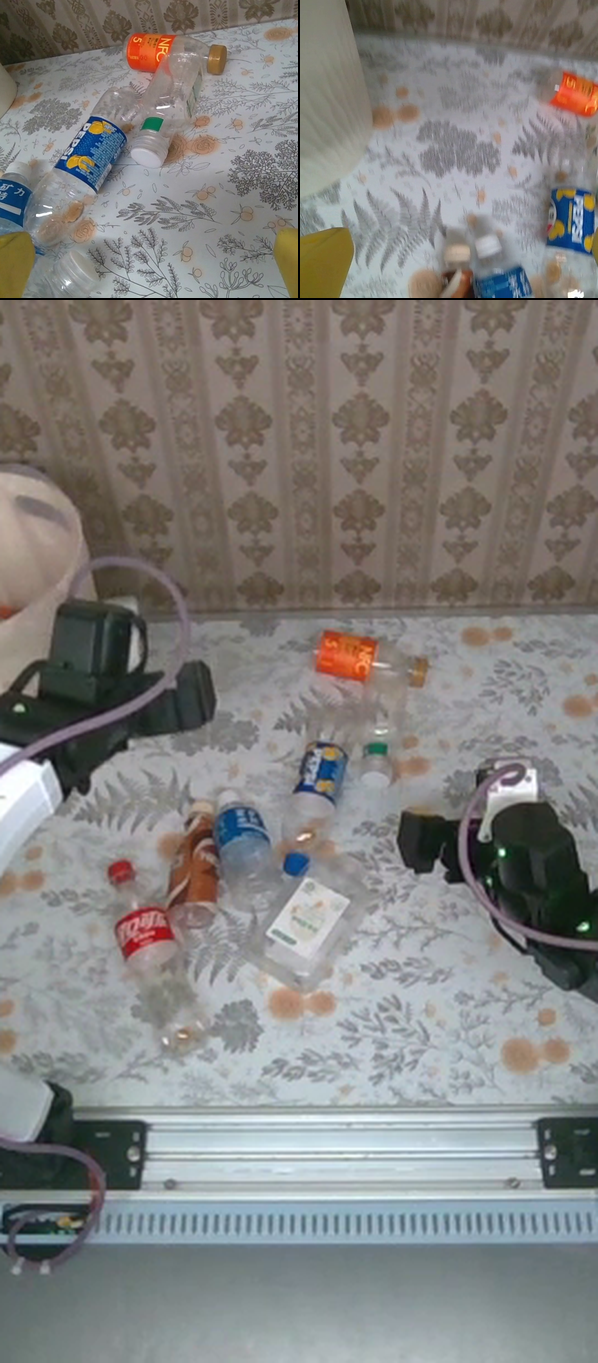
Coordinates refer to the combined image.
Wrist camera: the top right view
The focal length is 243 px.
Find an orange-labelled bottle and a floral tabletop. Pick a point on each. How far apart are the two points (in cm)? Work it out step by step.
Orange-labelled bottle: at (577, 93), depth ≈ 36.7 cm
Floral tabletop: at (453, 143), depth ≈ 36.4 cm
Gap across the image ≈ 20.4 cm
Depth gap = 36.7 − 36.4 = 0.3 cm
Total distance = √(gap across the image² + depth gap²) = √(20.4² + 0.3²) = 20.4 cm
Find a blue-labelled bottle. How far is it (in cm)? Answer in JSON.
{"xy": [500, 276], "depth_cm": 25.6}
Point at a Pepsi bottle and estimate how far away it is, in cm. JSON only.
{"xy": [569, 220], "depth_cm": 29.1}
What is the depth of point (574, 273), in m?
0.324
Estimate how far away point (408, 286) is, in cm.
28.8
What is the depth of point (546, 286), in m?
0.313
